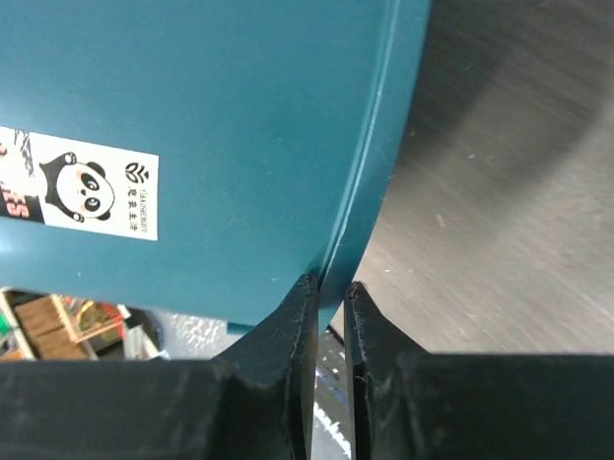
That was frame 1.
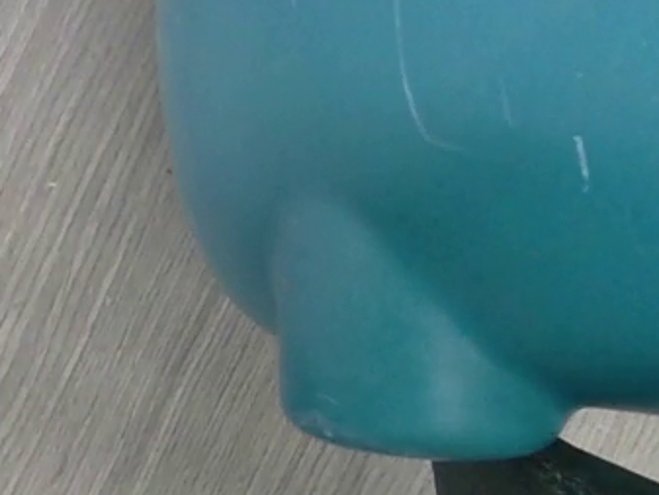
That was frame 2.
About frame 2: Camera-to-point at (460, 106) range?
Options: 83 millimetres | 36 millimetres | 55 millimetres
83 millimetres

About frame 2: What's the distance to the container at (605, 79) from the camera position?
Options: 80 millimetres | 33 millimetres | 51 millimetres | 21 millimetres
80 millimetres

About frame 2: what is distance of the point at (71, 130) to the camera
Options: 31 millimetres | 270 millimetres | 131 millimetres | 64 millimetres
270 millimetres

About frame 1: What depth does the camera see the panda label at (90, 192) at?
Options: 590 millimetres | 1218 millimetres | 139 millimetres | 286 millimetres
139 millimetres

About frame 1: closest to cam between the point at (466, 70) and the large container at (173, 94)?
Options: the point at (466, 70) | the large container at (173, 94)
the large container at (173, 94)

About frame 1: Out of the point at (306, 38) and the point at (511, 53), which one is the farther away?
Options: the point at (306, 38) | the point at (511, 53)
the point at (511, 53)

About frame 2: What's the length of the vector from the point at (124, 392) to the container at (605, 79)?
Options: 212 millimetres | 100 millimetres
212 millimetres

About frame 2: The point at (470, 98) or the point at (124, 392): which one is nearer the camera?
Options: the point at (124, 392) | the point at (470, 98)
the point at (470, 98)

